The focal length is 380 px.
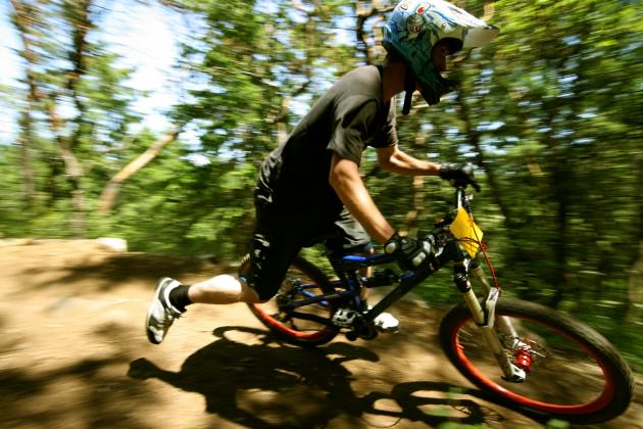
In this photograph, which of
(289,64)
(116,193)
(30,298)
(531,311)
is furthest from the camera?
(116,193)

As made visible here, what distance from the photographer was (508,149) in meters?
4.54

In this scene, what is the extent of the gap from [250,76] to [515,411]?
20.0ft

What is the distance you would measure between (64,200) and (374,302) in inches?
323

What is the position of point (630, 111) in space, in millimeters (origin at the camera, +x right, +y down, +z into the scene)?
(2992, -994, 3652)

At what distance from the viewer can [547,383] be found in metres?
2.66

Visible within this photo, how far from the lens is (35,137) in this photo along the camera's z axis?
26.5 feet

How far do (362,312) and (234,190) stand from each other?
15.3ft

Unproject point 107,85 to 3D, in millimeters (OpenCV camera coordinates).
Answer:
(-4840, -2923, 8531)

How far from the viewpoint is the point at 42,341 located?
2.81m

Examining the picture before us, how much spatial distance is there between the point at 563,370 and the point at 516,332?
67cm

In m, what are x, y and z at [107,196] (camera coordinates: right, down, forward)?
(-4.98, -0.42, 8.78)

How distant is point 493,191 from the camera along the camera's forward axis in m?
4.75

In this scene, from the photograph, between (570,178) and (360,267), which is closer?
(360,267)

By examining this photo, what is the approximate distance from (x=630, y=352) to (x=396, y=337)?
2.35 meters

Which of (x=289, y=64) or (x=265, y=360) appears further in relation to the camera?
(x=289, y=64)

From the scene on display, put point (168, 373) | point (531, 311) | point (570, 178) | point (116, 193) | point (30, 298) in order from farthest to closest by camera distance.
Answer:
point (116, 193), point (570, 178), point (30, 298), point (168, 373), point (531, 311)

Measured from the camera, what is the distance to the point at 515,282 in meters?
4.58

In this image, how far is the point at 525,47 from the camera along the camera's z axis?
14.0 ft

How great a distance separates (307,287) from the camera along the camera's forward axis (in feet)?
9.69

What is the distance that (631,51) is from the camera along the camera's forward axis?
3.60 meters

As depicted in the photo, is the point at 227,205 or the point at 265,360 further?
the point at 227,205

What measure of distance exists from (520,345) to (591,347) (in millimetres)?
387
